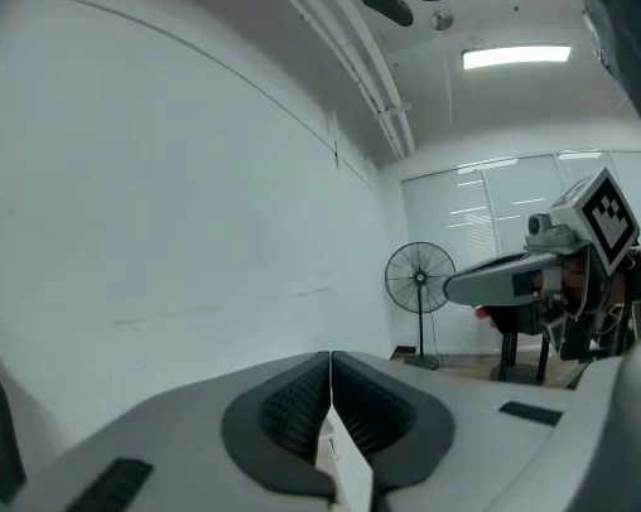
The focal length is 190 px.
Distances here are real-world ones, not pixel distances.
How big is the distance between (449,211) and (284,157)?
2315mm

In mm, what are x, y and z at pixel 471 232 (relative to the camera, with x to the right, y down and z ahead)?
(1977, -309, 2081)

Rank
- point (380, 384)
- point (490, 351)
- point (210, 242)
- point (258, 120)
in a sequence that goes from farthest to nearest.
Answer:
point (490, 351), point (258, 120), point (210, 242), point (380, 384)

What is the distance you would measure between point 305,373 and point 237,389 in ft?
0.10

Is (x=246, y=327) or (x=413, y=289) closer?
(x=246, y=327)

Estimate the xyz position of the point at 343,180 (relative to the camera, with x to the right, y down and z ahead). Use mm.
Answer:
(208, -682, 1646)

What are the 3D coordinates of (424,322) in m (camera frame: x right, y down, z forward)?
(1.431, 0.923, 2.339)

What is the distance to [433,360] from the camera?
2.07 meters

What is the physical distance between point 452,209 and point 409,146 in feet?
3.58

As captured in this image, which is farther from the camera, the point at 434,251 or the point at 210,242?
the point at 434,251

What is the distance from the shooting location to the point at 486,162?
1900 millimetres

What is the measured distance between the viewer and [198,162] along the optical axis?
601 mm

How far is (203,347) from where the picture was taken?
1.794ft

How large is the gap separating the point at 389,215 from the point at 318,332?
7.106 feet

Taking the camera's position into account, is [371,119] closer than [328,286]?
No

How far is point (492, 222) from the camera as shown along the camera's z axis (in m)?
1.91

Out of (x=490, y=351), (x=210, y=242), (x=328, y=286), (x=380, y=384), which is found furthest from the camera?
(x=490, y=351)

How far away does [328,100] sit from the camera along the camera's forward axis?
1.63 m

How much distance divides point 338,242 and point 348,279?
298 millimetres

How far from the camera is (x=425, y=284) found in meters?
1.97

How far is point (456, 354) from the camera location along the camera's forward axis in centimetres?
208.7

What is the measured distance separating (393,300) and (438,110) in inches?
115.97

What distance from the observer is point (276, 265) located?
0.89 meters
